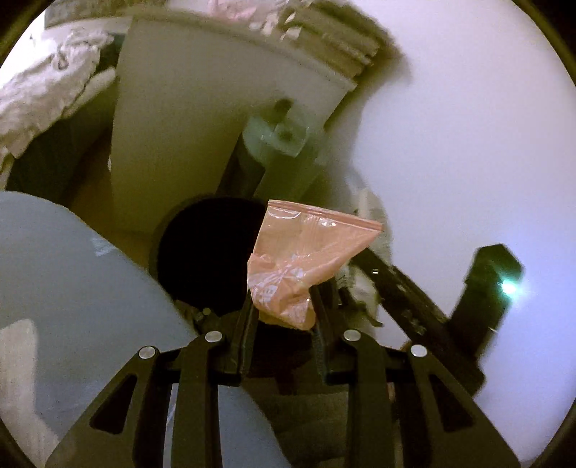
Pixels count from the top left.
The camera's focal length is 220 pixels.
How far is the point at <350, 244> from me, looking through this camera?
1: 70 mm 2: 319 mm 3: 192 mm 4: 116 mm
4: 116 mm
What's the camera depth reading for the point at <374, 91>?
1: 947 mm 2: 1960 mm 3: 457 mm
3: 457 mm
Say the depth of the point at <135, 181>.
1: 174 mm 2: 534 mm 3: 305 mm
2: 534 mm
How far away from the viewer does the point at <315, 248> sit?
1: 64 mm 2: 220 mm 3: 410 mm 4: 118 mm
4: 118 mm
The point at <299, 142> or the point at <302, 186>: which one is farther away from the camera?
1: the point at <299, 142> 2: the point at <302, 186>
2: the point at <302, 186>
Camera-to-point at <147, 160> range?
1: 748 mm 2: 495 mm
2: 495 mm
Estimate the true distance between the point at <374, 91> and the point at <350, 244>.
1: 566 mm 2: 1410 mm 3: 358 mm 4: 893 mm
1: 566 mm
